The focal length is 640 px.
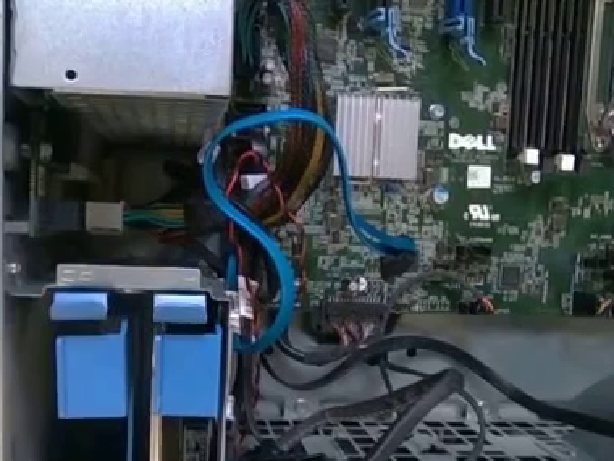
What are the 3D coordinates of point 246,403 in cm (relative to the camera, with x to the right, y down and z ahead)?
(-2.6, 7.4, 26.7)

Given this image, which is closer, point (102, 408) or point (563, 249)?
point (102, 408)

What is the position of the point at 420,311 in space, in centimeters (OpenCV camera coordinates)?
(6.1, 4.4, 35.5)

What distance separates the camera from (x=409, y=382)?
36.6cm

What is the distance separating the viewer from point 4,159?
181 millimetres

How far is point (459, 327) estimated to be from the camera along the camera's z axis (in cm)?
37.2

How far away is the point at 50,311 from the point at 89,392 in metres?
0.028

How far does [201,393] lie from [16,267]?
0.070 metres

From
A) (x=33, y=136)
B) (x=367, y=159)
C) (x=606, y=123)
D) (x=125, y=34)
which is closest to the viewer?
(x=125, y=34)

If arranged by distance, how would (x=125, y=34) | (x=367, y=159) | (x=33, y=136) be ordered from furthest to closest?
(x=367, y=159) > (x=33, y=136) > (x=125, y=34)

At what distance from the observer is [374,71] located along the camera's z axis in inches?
13.52

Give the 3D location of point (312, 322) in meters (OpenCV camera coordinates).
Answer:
(0.003, 0.049, 0.343)

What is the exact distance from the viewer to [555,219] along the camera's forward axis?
0.369 meters

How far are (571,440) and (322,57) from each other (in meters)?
0.231

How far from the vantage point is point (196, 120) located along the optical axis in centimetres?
22.9

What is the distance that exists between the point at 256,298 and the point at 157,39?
0.128 m

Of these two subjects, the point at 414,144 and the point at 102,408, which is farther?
the point at 414,144

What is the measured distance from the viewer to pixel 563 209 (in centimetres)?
36.9

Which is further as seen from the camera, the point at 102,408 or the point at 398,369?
the point at 398,369

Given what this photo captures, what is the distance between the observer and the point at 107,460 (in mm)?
315

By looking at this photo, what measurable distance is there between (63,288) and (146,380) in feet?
0.150

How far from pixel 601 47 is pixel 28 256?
31.7cm

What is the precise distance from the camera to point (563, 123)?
36.5 centimetres
